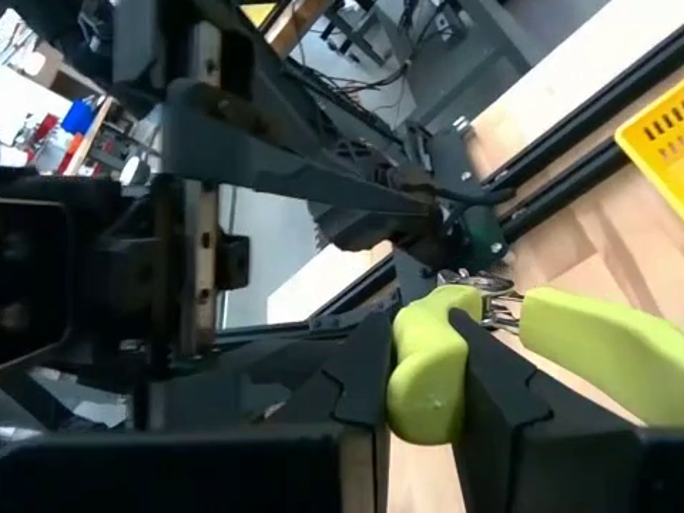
1. Has pixel (114, 218) got more than 21 centimeters of space between it and the camera? (Y/N)
N
2. Has pixel (63, 244) got more than 7 centimeters of space between it and the camera? (Y/N)
Y
3. Has pixel (426, 69) got more than 100 centimeters of space between it and the camera? (Y/N)
Y
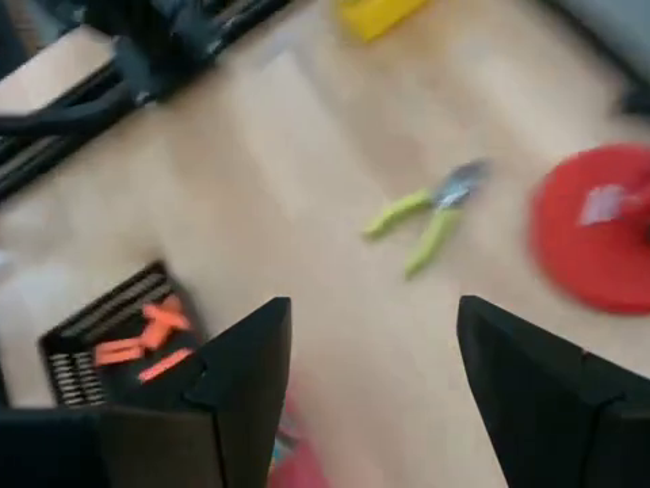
4. Has pixel (103, 418) got more than 4.9 centimeters of space between it and the camera? (Y/N)
N
5. Has pixel (634, 57) got more than 23 centimeters of space between it and the camera? (Y/N)
Y
6. Has pixel (577, 57) got more than 31 centimeters of space between it and the camera? (Y/N)
Y
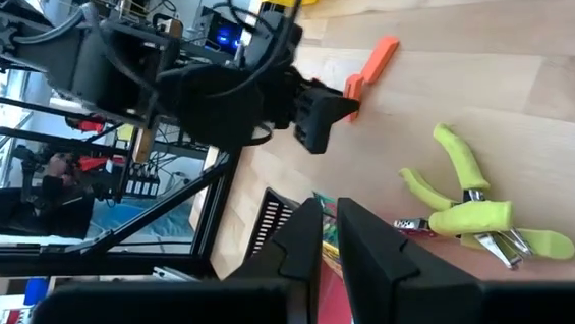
7. Has pixel (249, 110) got more than 30 centimeters of space between it and the camera? (Y/N)
N
8. Has pixel (486, 118) got more than 10 centimeters of space between it and the camera? (Y/N)
Y
9. Has pixel (429, 2) got more than 23 centimeters of space between it and the camera? (Y/N)
Y
